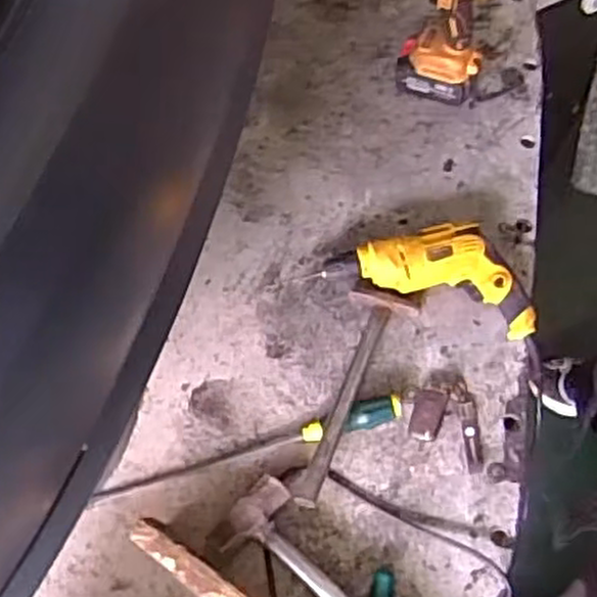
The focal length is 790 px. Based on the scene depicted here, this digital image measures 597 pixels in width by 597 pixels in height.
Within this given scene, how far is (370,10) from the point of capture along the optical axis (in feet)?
4.27

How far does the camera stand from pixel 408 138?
3.894 ft

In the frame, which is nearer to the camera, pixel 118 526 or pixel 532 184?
pixel 118 526

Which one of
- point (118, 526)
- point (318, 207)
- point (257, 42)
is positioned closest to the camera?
point (257, 42)

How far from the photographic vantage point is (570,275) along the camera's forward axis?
1.62 m

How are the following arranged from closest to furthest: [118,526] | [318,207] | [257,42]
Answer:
[257,42]
[118,526]
[318,207]

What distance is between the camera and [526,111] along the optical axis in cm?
119.5

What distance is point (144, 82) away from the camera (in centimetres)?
63.1

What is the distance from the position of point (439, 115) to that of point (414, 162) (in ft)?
0.30

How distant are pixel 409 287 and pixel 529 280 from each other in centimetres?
17.6

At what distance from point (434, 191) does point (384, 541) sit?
504 millimetres

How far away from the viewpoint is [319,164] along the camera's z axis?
1173 mm

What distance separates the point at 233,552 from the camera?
92.0 cm

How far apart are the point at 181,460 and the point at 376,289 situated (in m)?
0.34

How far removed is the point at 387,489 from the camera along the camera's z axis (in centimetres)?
95.9

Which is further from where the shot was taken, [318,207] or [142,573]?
[318,207]

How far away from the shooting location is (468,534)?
930mm

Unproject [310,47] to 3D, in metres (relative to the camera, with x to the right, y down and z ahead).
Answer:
(0.019, -0.393, 1.266)

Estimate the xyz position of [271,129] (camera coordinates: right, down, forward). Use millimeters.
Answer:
(-40, -252, 1203)

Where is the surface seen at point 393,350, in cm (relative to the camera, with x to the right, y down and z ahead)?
(12.5, 6.8, 103.5)

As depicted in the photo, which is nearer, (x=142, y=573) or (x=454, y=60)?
(x=142, y=573)

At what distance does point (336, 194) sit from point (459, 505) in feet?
1.54

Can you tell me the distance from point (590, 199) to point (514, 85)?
590mm
